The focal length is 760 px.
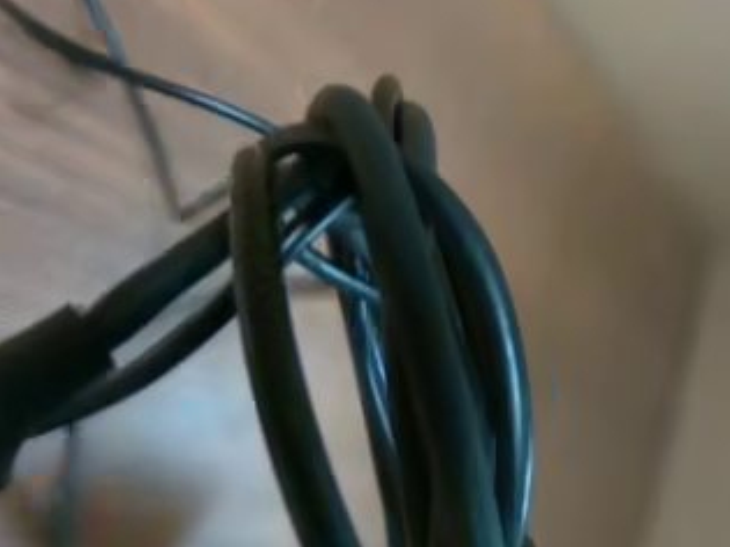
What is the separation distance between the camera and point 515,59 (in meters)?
0.505

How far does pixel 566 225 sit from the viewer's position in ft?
1.920

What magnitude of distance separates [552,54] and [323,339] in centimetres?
32.7

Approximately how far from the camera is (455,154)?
467 mm

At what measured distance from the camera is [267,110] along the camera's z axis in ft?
1.171

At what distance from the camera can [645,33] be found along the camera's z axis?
544mm

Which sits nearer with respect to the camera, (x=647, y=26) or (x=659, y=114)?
(x=647, y=26)

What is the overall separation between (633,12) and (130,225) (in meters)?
0.397

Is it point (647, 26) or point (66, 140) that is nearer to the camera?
point (66, 140)

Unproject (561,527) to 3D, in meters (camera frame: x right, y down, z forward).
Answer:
(0.173, 0.223, 0.634)

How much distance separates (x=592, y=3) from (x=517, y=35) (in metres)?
0.075

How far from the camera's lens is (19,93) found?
0.912 ft

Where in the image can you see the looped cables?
[409,392]

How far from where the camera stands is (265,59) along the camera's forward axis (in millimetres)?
353

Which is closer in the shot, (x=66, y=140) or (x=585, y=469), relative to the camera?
(x=66, y=140)

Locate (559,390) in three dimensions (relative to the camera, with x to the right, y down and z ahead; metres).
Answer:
(0.162, 0.097, 0.604)

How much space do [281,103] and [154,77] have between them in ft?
0.218

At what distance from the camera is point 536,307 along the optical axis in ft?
1.848
